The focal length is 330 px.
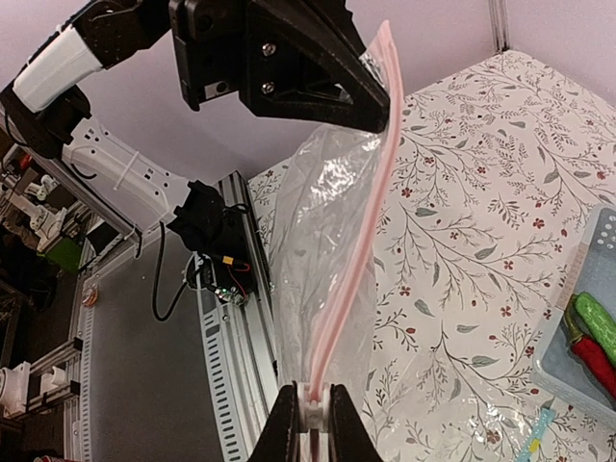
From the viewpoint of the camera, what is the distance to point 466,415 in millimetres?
288

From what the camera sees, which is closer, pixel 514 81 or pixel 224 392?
pixel 224 392

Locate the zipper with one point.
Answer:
[362,241]

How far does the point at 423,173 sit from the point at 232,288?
35.4cm

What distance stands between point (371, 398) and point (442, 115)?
0.495 m

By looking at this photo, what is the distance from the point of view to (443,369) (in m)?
0.330

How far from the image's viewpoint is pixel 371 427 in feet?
1.060

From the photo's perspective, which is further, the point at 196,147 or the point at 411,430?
the point at 196,147

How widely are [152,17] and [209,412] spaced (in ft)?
1.558

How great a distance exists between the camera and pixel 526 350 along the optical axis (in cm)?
29.7

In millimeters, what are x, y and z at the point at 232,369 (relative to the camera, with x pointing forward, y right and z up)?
(438, -111, -203)

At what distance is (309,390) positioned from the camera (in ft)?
0.279

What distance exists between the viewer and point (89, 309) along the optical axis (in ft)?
2.223

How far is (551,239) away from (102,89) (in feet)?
2.544

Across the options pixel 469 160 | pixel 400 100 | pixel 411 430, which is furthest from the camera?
pixel 469 160

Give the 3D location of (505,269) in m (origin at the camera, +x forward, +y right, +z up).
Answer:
(0.361, 0.247, -0.050)

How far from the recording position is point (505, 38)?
609 millimetres

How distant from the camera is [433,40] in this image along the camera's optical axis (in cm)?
61.4
